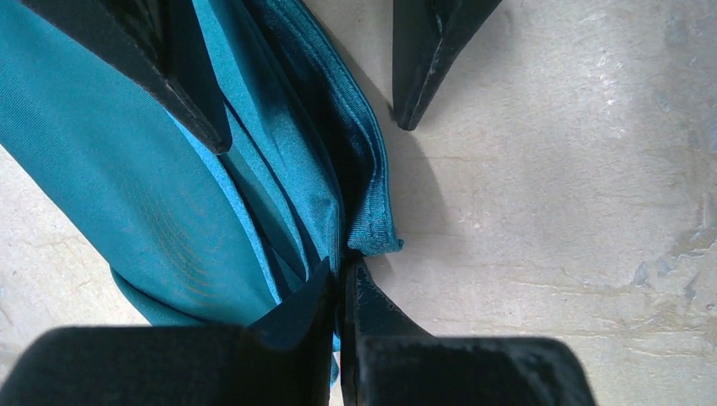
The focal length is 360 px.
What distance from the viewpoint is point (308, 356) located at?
0.080 metres

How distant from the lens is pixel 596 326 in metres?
0.153

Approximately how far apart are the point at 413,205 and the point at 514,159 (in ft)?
0.139

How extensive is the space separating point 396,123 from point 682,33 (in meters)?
0.092

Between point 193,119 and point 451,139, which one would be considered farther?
point 451,139

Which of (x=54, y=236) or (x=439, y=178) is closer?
(x=439, y=178)

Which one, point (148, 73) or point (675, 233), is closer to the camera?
point (148, 73)

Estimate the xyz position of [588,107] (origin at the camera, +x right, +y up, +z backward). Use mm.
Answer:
(77, 34, -124)

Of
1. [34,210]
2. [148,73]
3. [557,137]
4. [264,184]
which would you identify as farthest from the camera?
[34,210]

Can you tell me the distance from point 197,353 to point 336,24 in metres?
0.123

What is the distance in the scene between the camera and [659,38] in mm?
113

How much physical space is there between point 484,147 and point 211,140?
9.5cm

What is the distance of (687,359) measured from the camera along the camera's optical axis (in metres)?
0.151

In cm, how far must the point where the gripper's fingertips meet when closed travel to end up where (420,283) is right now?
3.7

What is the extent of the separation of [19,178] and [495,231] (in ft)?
0.775

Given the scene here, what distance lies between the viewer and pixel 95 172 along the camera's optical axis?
170 millimetres

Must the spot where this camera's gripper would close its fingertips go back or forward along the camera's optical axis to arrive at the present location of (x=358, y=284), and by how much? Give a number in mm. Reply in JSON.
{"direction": "back", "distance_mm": 31}

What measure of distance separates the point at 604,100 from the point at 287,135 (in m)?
0.112

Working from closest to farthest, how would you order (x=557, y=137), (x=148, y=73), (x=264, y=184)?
(x=148, y=73) < (x=557, y=137) < (x=264, y=184)

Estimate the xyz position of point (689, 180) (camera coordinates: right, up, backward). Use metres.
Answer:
(0.114, 0.009, -0.126)

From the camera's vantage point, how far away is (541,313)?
156 mm

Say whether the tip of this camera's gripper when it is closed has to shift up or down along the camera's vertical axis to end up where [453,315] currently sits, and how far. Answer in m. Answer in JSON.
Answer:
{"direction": "down", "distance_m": 0.024}

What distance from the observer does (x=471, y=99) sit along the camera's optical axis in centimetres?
13.0

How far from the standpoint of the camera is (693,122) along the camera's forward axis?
119 mm

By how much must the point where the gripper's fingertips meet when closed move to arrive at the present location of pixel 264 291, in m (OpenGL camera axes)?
(-0.040, -0.016, -0.027)

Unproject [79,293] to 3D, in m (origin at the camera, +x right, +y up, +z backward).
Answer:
(-0.167, -0.051, -0.211)

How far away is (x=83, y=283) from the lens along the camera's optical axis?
20.7 centimetres
